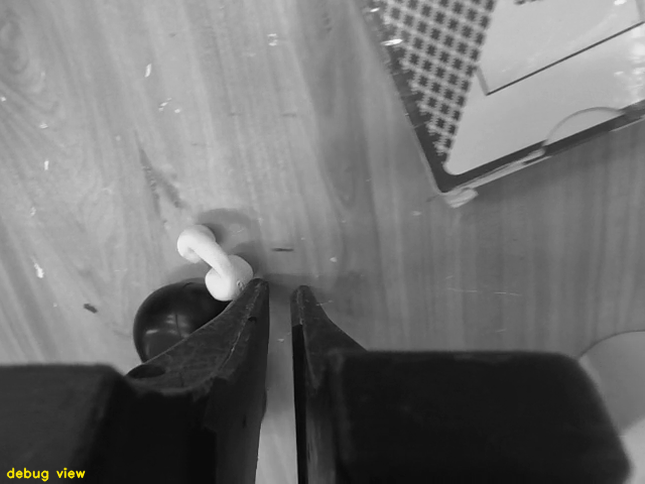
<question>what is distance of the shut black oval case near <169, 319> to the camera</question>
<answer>approx. 13.8cm</answer>
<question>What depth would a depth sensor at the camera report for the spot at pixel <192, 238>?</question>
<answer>approx. 14.5cm</answer>
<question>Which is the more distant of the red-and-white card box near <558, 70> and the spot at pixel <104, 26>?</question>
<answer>the spot at pixel <104, 26></answer>
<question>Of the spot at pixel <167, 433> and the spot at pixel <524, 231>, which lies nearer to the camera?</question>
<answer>the spot at pixel <167, 433></answer>
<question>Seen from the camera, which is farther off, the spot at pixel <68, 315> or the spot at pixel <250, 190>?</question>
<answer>the spot at pixel <68, 315></answer>
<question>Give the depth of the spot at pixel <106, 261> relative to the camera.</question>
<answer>approx. 15.9cm</answer>
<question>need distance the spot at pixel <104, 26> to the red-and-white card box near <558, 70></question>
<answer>approx. 12.2cm</answer>
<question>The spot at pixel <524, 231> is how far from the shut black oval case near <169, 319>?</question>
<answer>approx. 11.3cm</answer>
